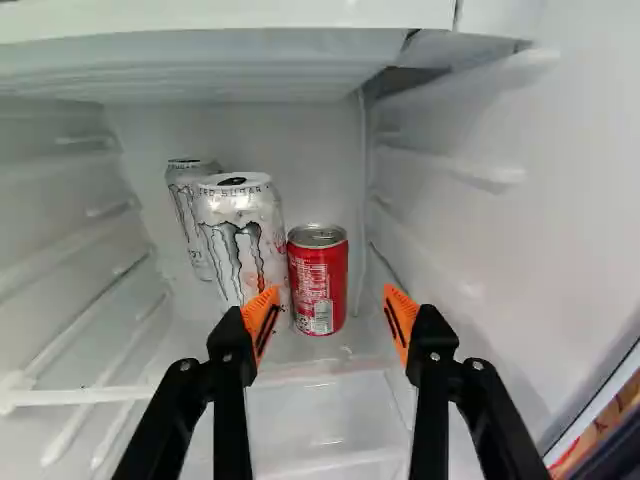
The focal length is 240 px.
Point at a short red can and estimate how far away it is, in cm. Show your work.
Location: (317, 280)
Endpoints: (289, 280), (347, 280)
Apparent span = 347 − 289 = 58 px
Real span ≈ 5.4 cm
Distance from the camera = focal length × real span / apparent span = 240 × 5.4 / 58 = 22.3 cm
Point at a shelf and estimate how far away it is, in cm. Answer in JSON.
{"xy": [201, 76], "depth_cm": 18.1}
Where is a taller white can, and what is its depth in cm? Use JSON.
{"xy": [240, 241], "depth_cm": 17.3}
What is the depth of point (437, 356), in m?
0.120
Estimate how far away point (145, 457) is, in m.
0.080
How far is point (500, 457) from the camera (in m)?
0.084
